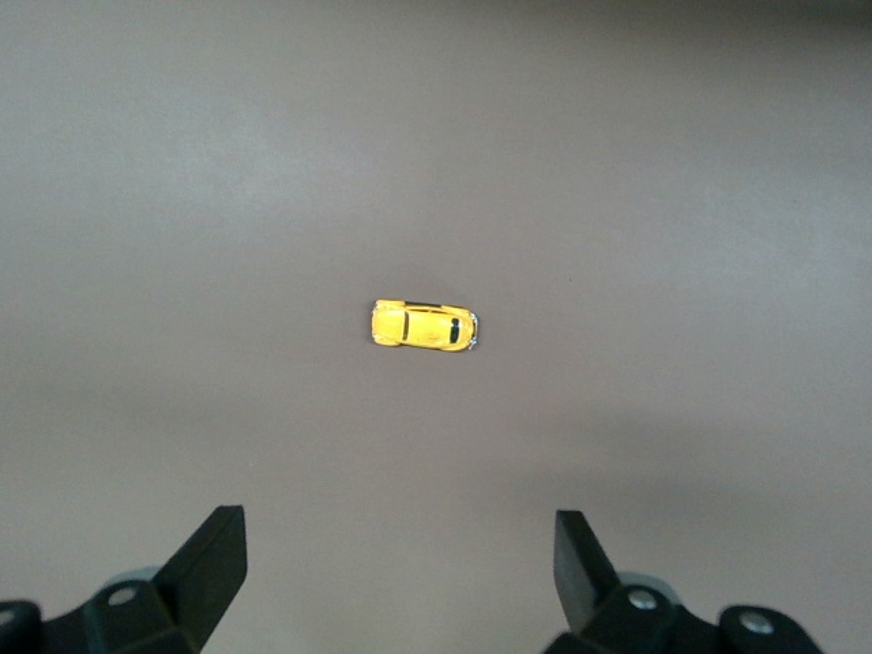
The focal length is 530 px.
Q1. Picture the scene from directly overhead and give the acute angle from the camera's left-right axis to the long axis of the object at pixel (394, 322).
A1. 4 degrees.

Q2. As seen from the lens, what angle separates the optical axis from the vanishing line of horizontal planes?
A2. 83 degrees.

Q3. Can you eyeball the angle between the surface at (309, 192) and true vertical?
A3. 90 degrees.

